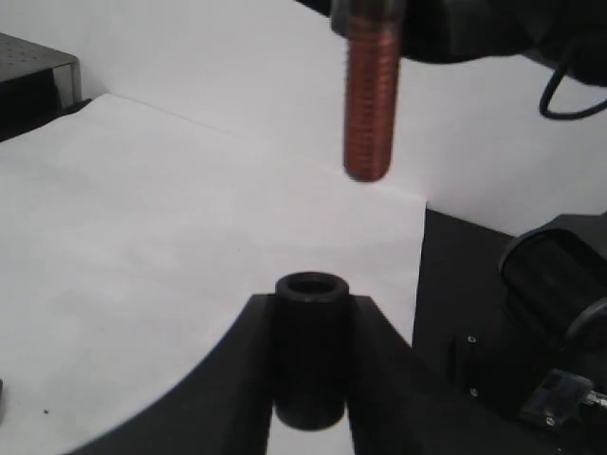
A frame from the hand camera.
**Question:** how far away is the sleeve located at 311,351 from the camera in this shot
**Answer:** roughly 4.1 inches

**Question:** Could you estimate how far the spot at pixel 399,338 is from the camera?
**Answer:** roughly 3.7 inches

**Question:** farther from camera: the spot at pixel 429,67 than the spot at pixel 575,429? (Y/N)
**Answer:** Y

**Question:** distance from camera to the spot at pixel 192,78?
**Answer:** roughly 29.8 inches

**Question:** Tell me the distance between the camera and the spot at pixel 436,270.
**Answer:** roughly 25.3 inches

**Question:** Given 57 inches, is the spot at pixel 322,242 nearer the camera than that? (Y/N)
**Answer:** Y

**Question:** Compute the depth of the spot at pixel 337,57 in camera coordinates.
**Answer:** roughly 27.1 inches

